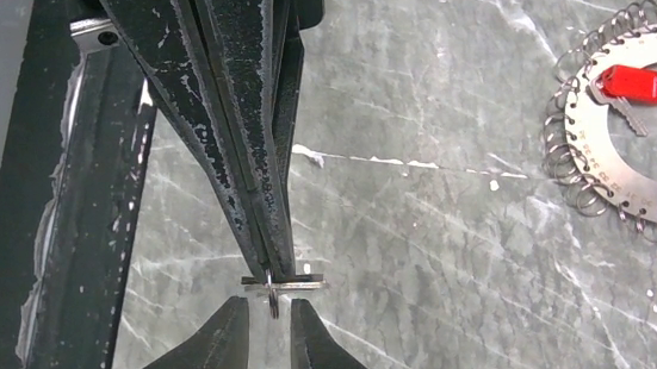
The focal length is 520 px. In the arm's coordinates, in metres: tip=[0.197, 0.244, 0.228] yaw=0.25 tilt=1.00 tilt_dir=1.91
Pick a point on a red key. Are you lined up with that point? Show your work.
Red key: pixel (639, 85)
Where the gripper would land if lowered straight down: (322, 311)
Error right in the picture ≈ 0.216 m
Error up in the picture ≈ 0.150 m
Picture right, in the arm's axes = (cos(yaw), sin(yaw)) = (cos(0.25), sin(0.25)) = (0.969, 0.247)
Picture up, in the arm's axes = (-sin(yaw), cos(yaw)) = (-0.247, 0.969)
Move = error right * picture right + error up * picture up = 0.216 * (0.969, 0.247) + 0.150 * (-0.247, 0.969) = (0.172, 0.199) m
Target = tip + move = (0.197, 0.244) + (0.172, 0.199) = (0.369, 0.443) m
Length of the move = sqrt(0.172^2 + 0.199^2) = 0.263 m
Lined up (within 0.02 m)? 0.263 >= 0.02, so no
